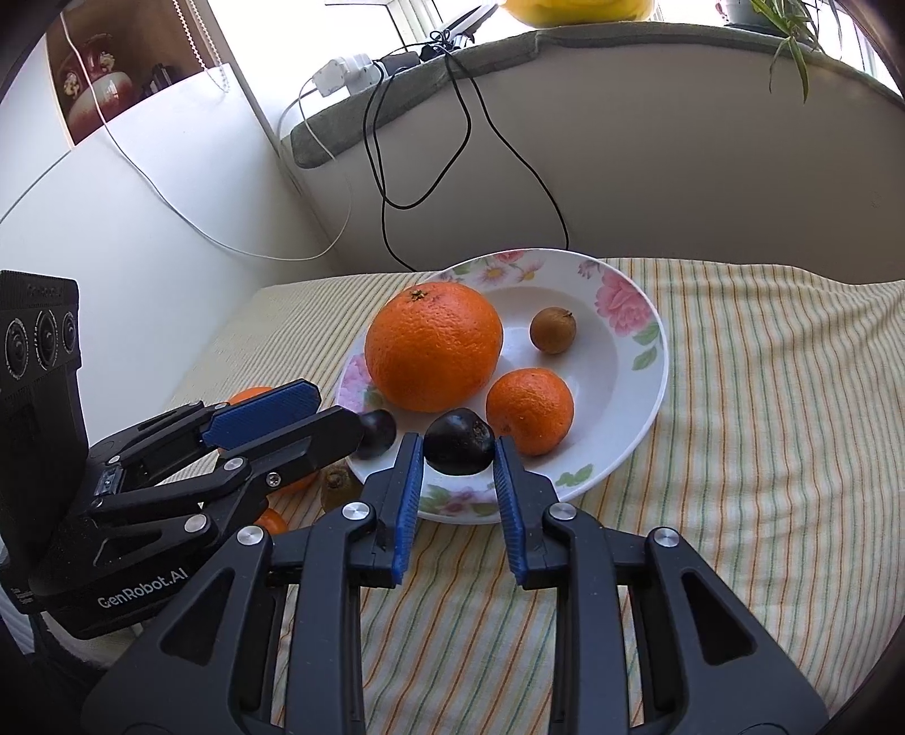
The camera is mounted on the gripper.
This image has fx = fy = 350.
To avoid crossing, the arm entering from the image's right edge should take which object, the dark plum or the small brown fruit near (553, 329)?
the small brown fruit
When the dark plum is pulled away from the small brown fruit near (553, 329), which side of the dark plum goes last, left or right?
right
